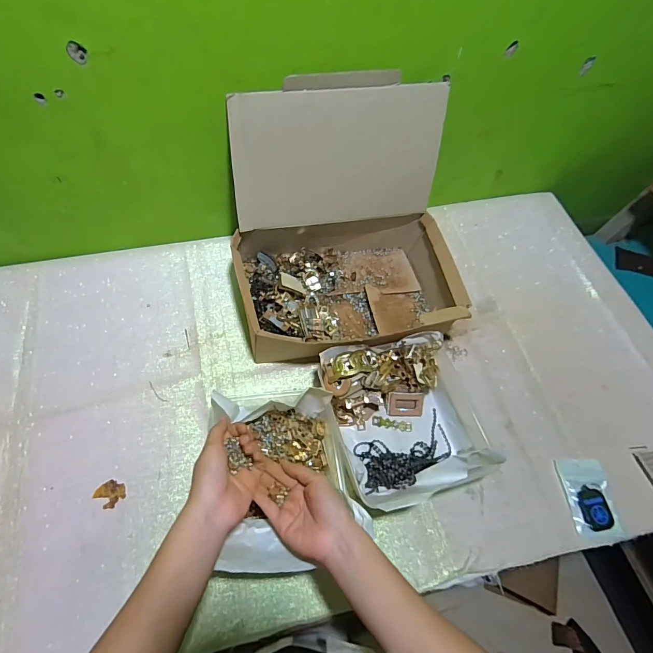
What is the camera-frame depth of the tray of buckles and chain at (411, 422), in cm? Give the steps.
Edges: (343, 346), (407, 507)
Physical span parallel to the image plane ≈ 24.8 cm
Apparent span = √((407 − 343)² + (507 − 346)²) = 173 px
Focal length ≈ 380 px
Distance = focal length × physical span / apparent span = 380 × 24.8 / 173 = 54.5 cm
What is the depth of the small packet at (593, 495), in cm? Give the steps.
Edges: (574, 458), (603, 543)
Physical span parallel to the image plane ≈ 12.5 cm
Apparent span = √((603 − 574)² + (543 − 458)²) = 90 px
Distance = focal length × physical span / apparent span = 380 × 12.5 / 90 = 52.8 cm
